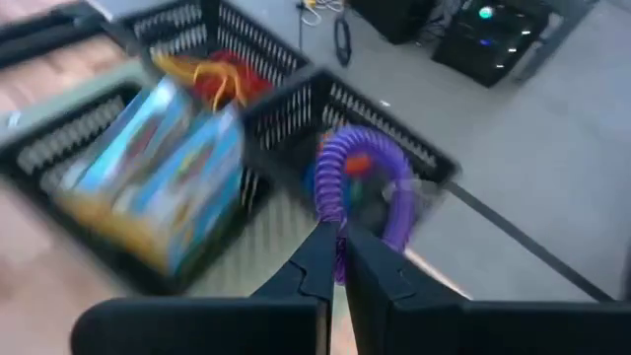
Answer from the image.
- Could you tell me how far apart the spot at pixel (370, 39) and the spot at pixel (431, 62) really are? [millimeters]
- Estimated: 450 mm.
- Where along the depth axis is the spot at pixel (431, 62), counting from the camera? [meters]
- Roughly 2.191 m.
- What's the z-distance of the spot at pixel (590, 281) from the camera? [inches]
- The camera is 57.4 in from the spot at pixel (590, 281).
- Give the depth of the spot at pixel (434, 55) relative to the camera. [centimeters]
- Around 221.1 cm.
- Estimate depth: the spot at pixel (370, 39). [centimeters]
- The depth is 220.1 cm.
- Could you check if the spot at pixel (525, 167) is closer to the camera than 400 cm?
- yes
